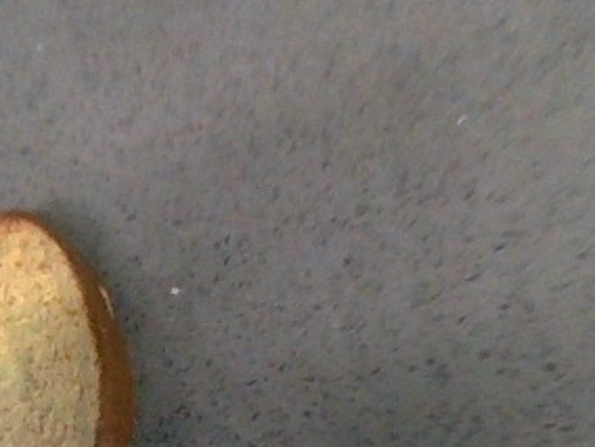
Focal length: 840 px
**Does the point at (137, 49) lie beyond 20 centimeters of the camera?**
yep

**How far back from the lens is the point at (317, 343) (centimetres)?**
25.9

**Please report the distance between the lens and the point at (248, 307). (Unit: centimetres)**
26.9

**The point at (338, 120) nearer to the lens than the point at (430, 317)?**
nope

